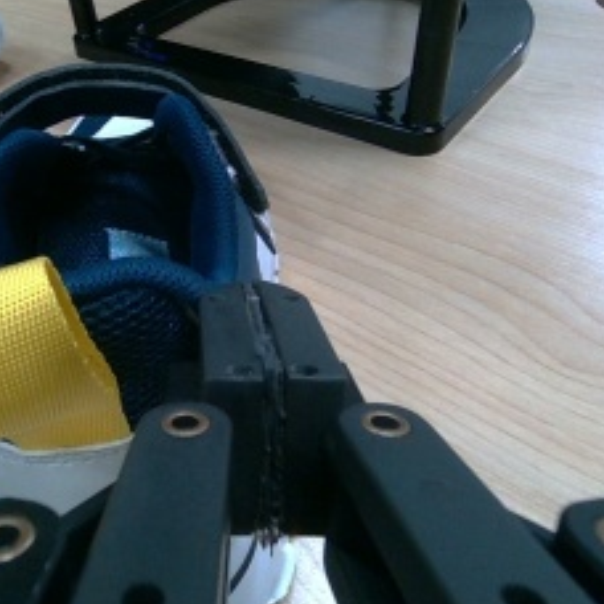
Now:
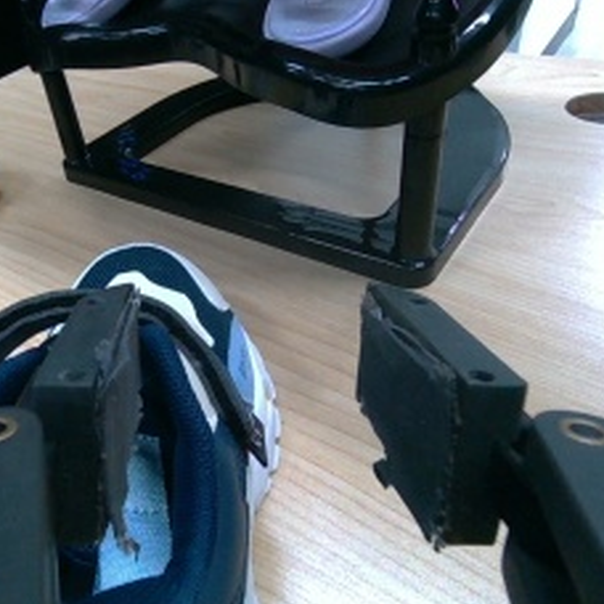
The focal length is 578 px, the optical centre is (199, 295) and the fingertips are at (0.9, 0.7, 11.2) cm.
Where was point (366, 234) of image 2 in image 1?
[378, 103]
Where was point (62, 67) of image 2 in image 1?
out of view
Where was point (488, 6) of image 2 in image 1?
out of view
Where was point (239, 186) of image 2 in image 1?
[251, 59]
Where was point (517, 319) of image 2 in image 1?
[523, 184]
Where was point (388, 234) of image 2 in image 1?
[399, 102]
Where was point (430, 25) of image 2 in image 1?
out of view
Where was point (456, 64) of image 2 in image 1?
out of view
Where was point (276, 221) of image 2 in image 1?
[287, 90]
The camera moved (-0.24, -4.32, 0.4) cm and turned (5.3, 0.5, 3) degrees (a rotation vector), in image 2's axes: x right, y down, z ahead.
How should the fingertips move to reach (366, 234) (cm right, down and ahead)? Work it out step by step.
In image 1: (378, 103)
Lens distortion: small
Without the rotation = (378, 103) rotated by (-5.3, -0.5, -3) degrees = (359, 153)
Disparity in y = 153 - 234 = -81 px
Pixels from centre = 153 - 295 = -142 px
Depth = (focal length × move down - pixels from centre × move ahead) / disparity = (578 × (-4.32) - (-142) × 0.4) / (-81) = (-2496.96 - (-56.8)) / (-81) = -2440.16 / (-81) = 30.1 cm
Right of the camera = (x - centre x) × depth / focal length = (366 - 199) × 30.1 / 578 = 8.7 cm
Down from the camera = (y - centre y) × depth / focal length = (234 - 295) × 30.1 / 578 = -3.2 cm
Offset = (right, down, depth) - fingertips = (8.7, -3.2, 30.1) - (0.9, 0.7, 11.2) = (7.8, -3.9, 18.9) cm
Would closing now pinch that exact spot? no
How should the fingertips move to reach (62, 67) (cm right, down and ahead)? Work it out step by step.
In image 1: out of view, so can't triangulate
Estimated depth ≈ 32.4 cm
Right of the camera = (x - centre x) × depth / focal length = (62 - 199) × 32.4 / 578 = -7.7 cm
Down from the camera = (y - centre y) × depth / focal length = (67 - 295) × 32.4 / 578 = -12.8 cm
Offset = (right, down, depth) - fingertips = (-7.7, -12.8, 32.4) - (0.9, 0.7, 11.2) = (-8.6, -13.5, 21.2) cm
Would closing now pinch that exact spot? no
